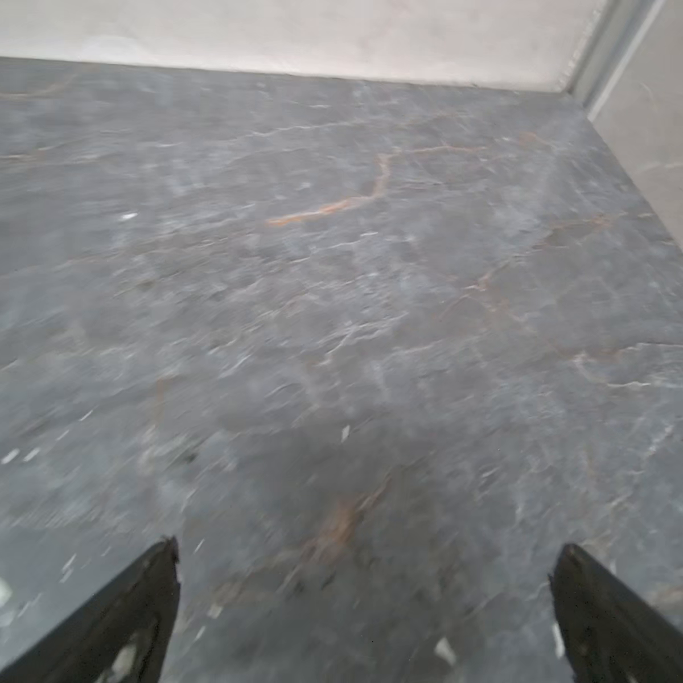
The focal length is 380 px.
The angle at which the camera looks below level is 58°.
